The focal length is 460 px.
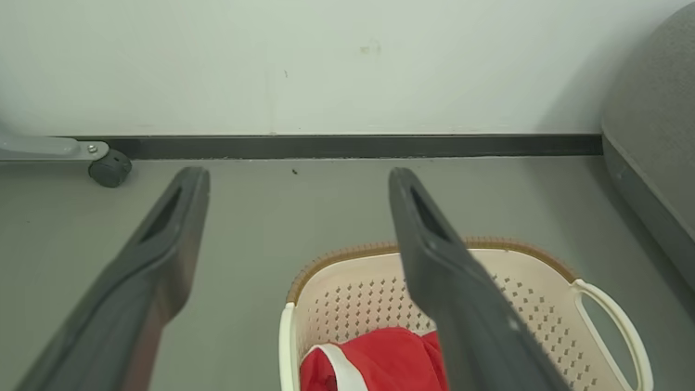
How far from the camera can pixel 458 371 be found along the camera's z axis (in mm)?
83

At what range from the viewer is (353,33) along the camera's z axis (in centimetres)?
64.9

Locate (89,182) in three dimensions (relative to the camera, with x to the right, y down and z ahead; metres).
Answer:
(-0.430, -0.020, 0.709)

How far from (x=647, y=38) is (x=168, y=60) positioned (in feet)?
2.381

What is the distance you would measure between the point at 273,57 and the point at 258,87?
0.059 metres

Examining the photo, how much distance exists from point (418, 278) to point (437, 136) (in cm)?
72.3

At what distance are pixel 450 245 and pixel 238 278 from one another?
1.816 ft

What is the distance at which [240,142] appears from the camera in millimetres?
759

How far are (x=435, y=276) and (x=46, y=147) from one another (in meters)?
0.754

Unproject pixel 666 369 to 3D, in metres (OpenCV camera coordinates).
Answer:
(0.384, 0.209, 0.588)

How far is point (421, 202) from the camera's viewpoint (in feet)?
0.362

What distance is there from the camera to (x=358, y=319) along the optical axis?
0.542 metres

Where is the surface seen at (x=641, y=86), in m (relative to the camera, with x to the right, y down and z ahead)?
(0.407, -0.151, 0.652)

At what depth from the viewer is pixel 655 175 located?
63.8cm

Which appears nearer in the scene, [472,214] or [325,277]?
[325,277]

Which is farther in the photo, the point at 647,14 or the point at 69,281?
the point at 647,14

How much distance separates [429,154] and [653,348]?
0.413 metres

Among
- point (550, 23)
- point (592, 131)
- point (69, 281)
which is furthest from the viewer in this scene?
point (592, 131)

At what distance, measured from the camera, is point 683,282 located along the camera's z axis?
680 millimetres

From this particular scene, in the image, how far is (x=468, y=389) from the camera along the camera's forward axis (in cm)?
7.8

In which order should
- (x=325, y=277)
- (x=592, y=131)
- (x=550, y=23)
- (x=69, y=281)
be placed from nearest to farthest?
(x=325, y=277) → (x=69, y=281) → (x=550, y=23) → (x=592, y=131)

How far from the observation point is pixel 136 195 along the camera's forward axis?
0.699 m
